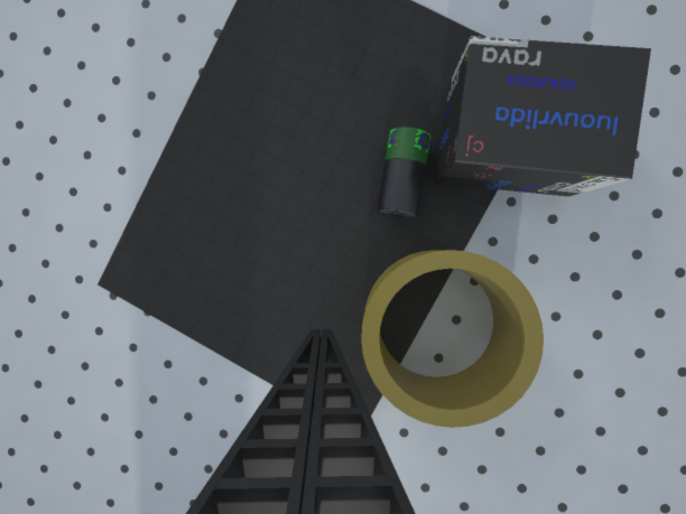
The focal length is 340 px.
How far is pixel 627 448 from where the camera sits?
221mm

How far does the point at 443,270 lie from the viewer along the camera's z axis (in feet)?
0.750

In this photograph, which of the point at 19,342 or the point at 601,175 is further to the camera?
the point at 19,342

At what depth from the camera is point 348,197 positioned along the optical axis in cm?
23.4

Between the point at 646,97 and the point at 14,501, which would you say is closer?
the point at 646,97

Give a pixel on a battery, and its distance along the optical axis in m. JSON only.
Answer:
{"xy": [404, 171], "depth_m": 0.204}

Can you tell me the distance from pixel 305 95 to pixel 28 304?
10.02 inches

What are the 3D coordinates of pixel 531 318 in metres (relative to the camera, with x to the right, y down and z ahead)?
(0.099, 0.032, 0.178)

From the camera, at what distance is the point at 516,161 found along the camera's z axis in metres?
0.169

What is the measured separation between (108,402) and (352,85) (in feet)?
0.940

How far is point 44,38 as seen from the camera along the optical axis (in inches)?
10.00

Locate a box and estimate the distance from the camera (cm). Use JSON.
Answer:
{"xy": [543, 115], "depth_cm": 16.7}

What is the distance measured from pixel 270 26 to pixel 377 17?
0.072 meters

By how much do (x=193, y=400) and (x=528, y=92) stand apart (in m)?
0.283

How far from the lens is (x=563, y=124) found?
166 millimetres

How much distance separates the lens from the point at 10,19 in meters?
0.256

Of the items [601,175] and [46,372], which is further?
[46,372]

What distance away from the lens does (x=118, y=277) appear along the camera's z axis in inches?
9.87

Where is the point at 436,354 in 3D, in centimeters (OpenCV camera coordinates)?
(6.4, 6.6, 23.1)
